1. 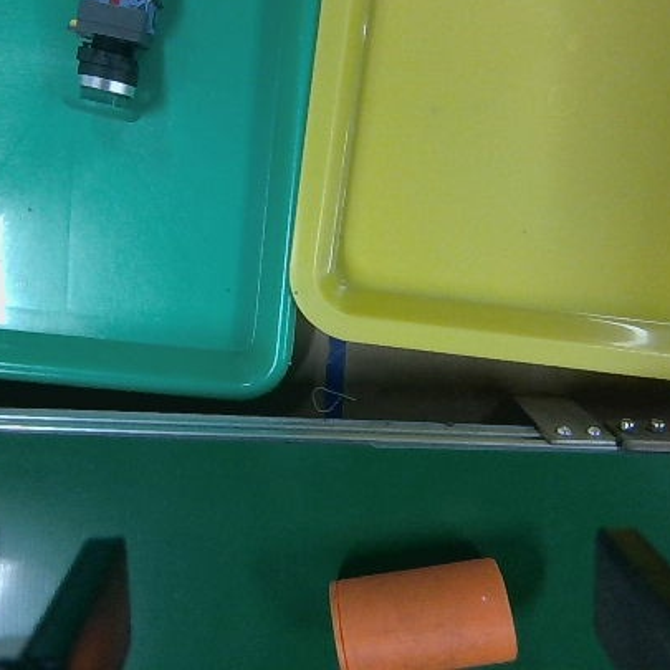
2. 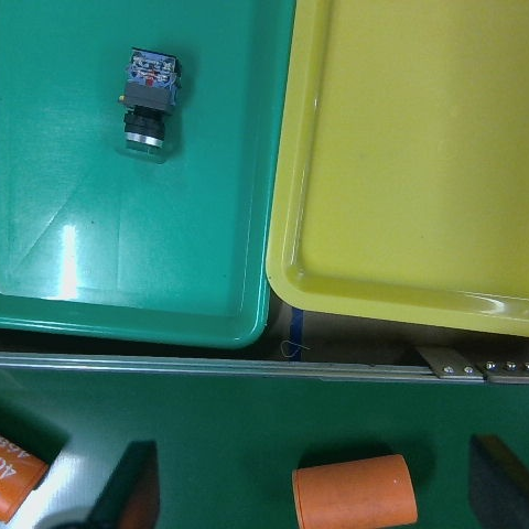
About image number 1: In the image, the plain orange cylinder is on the right.
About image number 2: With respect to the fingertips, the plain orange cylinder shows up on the right side of the frame.
